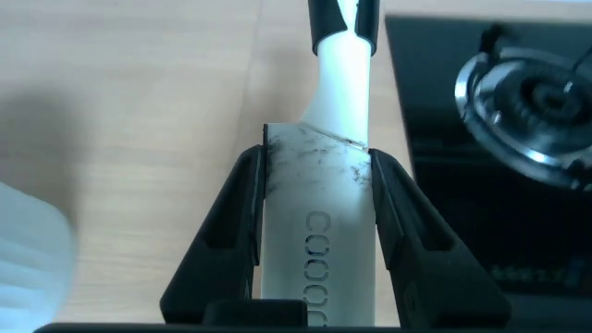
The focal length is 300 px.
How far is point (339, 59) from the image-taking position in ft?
0.440

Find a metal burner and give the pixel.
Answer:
(527, 88)

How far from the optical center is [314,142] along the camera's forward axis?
0.415 ft

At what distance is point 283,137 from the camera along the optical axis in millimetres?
128

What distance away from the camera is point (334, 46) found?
0.443ft

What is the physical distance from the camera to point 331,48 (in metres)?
0.135

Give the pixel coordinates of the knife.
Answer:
(326, 213)
